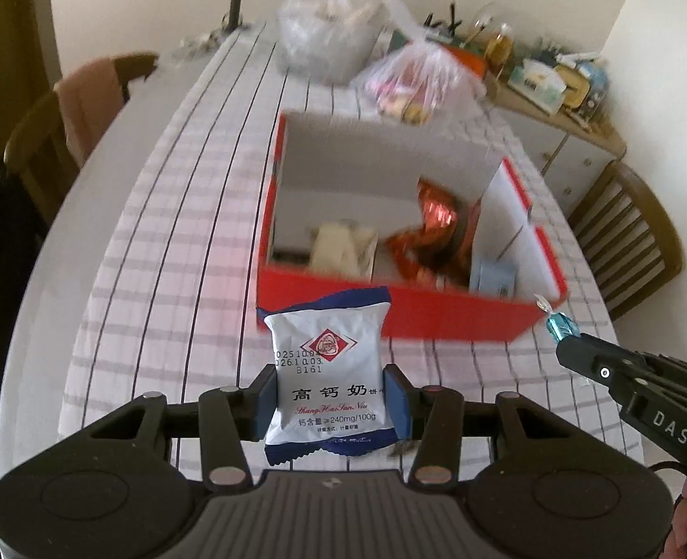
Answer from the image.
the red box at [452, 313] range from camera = 27.7 centimeters
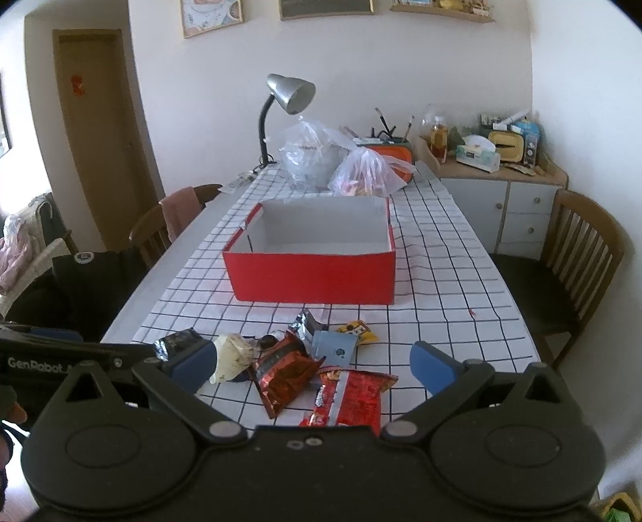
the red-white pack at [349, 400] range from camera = 31.0 centimeters
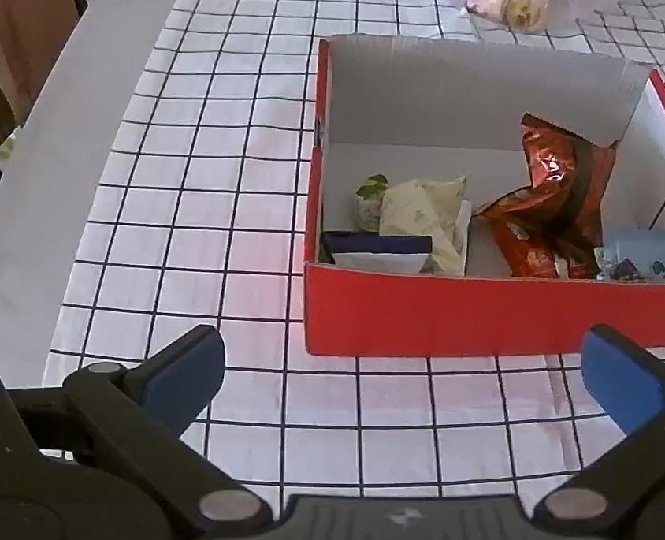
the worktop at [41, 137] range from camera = 49.1 centimeters
